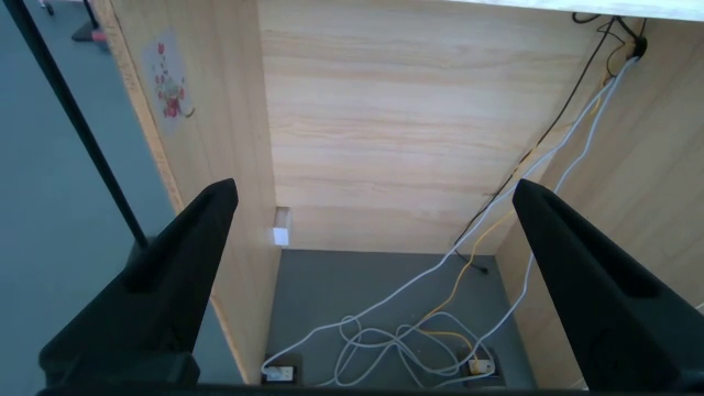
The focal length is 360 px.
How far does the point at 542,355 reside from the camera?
101.0 centimetres

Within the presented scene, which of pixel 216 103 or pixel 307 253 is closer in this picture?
pixel 216 103

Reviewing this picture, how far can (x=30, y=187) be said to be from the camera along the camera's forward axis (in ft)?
4.222

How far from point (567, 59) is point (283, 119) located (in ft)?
2.046

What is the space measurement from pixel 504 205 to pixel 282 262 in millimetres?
693

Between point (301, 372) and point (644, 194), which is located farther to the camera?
point (301, 372)

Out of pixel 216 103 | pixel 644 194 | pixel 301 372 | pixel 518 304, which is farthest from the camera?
pixel 518 304

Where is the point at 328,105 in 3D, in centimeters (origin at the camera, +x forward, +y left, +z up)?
(84.1, 5.2, 23.3)

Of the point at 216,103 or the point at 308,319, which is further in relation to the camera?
the point at 308,319

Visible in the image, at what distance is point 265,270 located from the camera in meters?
0.930

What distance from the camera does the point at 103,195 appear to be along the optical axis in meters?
1.296

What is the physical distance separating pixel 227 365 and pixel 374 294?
45.7cm

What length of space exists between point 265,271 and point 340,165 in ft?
1.068

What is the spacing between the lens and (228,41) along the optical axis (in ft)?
1.688

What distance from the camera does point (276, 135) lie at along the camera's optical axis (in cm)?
89.4

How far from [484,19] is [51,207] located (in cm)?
139.9

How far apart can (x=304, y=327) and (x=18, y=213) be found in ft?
3.308

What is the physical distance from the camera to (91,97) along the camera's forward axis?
1681 millimetres

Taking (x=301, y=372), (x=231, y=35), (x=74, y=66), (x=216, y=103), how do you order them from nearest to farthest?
(x=216, y=103)
(x=231, y=35)
(x=301, y=372)
(x=74, y=66)

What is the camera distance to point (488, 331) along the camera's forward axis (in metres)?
1.102

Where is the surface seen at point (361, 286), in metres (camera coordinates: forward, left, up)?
(1.153, -0.031, -0.238)

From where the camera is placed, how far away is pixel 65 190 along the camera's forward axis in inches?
50.74

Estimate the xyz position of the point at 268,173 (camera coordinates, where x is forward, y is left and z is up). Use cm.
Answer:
(90.1, 19.8, 8.6)
